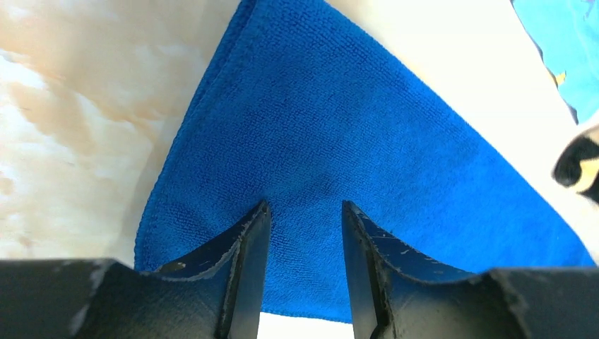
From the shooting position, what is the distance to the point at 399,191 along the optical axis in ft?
0.606

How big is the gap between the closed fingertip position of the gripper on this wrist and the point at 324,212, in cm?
2.3

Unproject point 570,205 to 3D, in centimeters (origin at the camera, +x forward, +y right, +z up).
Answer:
(29.2, 25.7, -3.5)

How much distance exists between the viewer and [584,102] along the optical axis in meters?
0.224

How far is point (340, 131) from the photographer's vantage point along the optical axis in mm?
150

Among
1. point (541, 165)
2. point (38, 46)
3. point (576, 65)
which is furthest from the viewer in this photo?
point (541, 165)

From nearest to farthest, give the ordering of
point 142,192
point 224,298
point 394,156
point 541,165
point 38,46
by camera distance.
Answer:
point 224,298
point 38,46
point 142,192
point 394,156
point 541,165

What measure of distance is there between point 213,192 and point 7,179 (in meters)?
0.071

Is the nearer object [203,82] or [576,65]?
[203,82]

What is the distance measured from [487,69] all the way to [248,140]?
14.4 centimetres

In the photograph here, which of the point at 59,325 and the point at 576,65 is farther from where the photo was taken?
the point at 576,65

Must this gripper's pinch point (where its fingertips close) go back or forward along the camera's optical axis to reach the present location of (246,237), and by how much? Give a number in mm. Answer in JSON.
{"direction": "back", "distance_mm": 52}

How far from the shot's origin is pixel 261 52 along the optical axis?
0.397ft

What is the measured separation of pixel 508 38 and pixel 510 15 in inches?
0.48

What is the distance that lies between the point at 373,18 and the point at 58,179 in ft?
0.470

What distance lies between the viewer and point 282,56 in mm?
125

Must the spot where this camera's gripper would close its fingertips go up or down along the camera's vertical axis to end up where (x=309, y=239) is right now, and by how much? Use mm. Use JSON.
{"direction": "down", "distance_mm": 20}

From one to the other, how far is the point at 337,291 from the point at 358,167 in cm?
8.9

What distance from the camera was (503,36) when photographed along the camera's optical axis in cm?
17.1

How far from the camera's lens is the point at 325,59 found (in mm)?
132

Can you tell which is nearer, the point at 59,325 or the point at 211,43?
the point at 59,325

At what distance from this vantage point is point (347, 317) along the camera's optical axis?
0.214 m

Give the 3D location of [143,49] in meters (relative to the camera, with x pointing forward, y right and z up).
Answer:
(0.106, -0.057, 0.042)

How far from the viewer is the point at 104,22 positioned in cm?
9.9

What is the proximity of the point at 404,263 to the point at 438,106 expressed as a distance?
0.118m

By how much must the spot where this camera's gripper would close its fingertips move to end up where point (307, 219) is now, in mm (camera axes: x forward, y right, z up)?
(16, 2, -8)

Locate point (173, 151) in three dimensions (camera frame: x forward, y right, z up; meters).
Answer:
(0.121, -0.052, 0.007)
